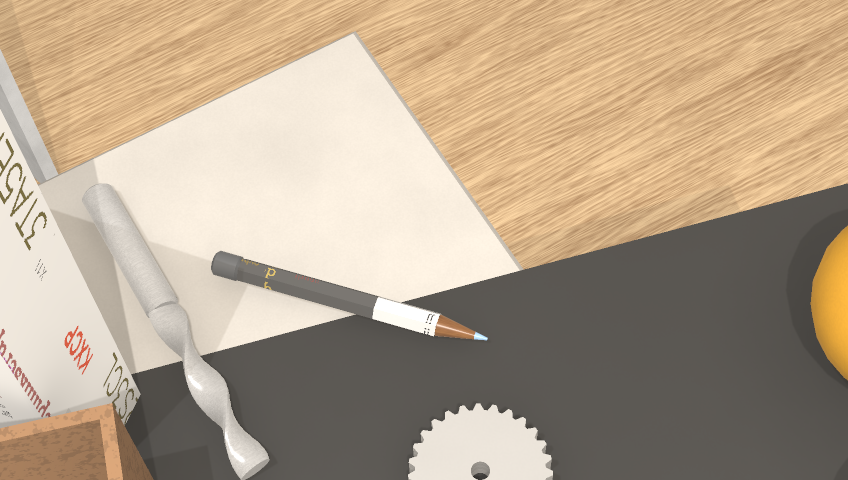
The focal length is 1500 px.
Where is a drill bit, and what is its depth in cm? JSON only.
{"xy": [171, 323], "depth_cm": 51.7}
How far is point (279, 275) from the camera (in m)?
0.525
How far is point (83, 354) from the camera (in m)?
0.455
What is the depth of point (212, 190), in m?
0.553
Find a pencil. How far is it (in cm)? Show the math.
Location: (338, 297)
Opposite edges: (212, 261), (486, 339)
Apparent span = √((486 − 212)² + (339 − 261)²) = 285 px
Actual span ≈ 10.1 cm
Depth = focal length × actual span / apparent span = 1500 × 10.1 / 285 = 53.2 cm
